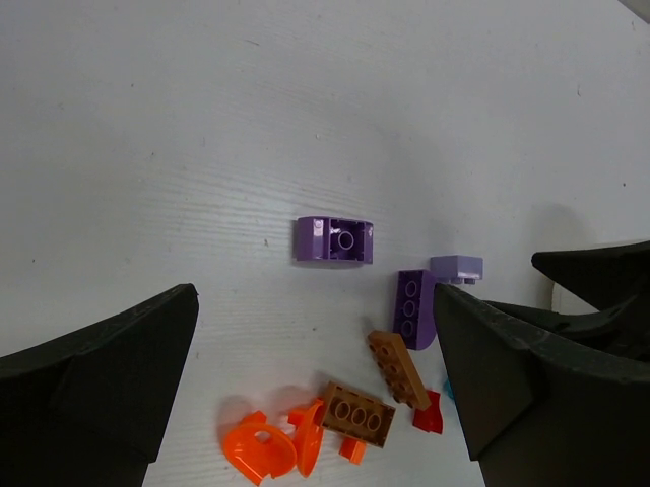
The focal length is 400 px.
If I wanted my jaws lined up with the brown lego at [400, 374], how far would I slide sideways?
Centering the tool tip on the brown lego at [400, 374] calls for a sideways translation of 6.1 cm right.
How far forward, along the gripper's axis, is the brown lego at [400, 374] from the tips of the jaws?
For the fingertips to be even with the brown lego at [400, 374], the arm must advance 3.4 cm.
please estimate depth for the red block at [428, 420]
The distance from the camera to the red block at [428, 420] is 32.7 cm.
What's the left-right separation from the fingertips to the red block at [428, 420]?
The lateral shift required before the jaws line up with the red block at [428, 420] is 8.9 cm right.
